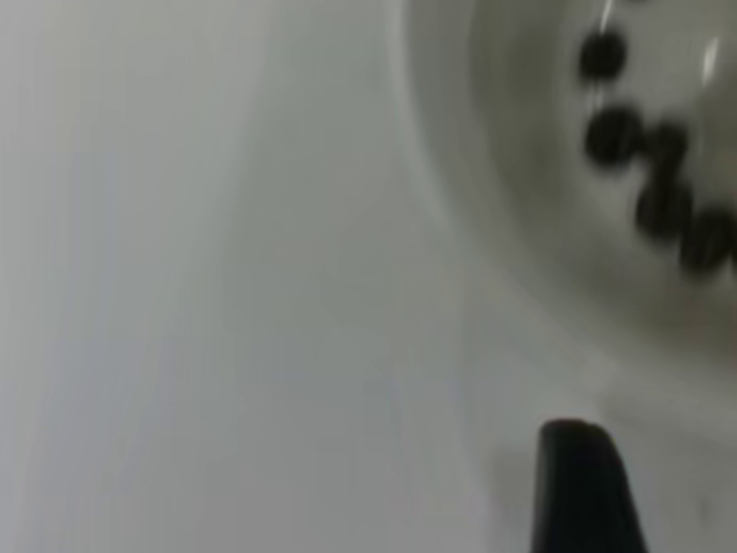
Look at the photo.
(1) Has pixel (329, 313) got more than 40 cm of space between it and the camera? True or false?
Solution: False
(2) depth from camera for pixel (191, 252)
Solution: 23 cm
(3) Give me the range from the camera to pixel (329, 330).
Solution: 22 cm
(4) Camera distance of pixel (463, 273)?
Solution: 21 cm
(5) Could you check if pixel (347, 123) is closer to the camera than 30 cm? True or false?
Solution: True
